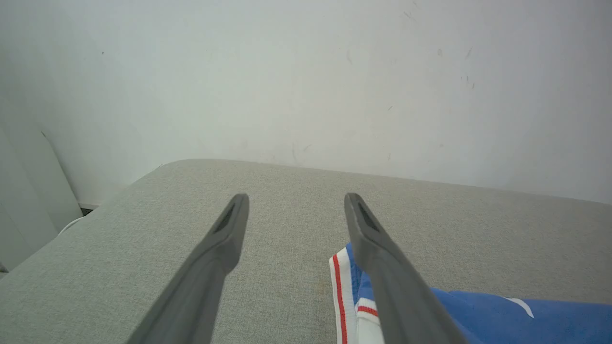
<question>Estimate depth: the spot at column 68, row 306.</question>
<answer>approximately 22.7 centimeters</answer>
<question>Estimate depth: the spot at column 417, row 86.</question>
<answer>approximately 54.9 centimeters</answer>
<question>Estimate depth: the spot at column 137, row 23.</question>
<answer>approximately 52.7 centimeters</answer>
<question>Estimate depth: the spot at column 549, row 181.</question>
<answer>approximately 63.5 centimeters</answer>
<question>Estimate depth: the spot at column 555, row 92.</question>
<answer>approximately 52.5 centimeters</answer>
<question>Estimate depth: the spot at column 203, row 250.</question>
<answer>approximately 7.3 centimeters</answer>
